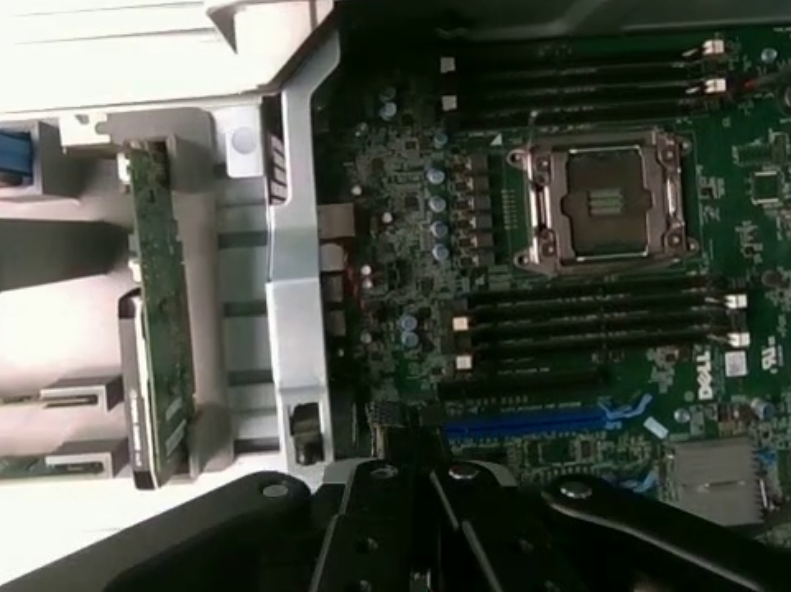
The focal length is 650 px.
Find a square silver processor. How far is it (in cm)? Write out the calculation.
Pixel: (605, 208)
Endpoints: (528, 207), (681, 197)
Size in pixels = √((681 − 528)² + (207 − 197)²) = 153 px
True size ≈ 8.4 cm
Distance from the camera = focal length × true size / size in pixels = 650 × 8.4 / 153 = 35.7 cm
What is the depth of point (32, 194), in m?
0.33
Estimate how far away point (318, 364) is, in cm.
20.3
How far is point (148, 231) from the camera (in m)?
0.30
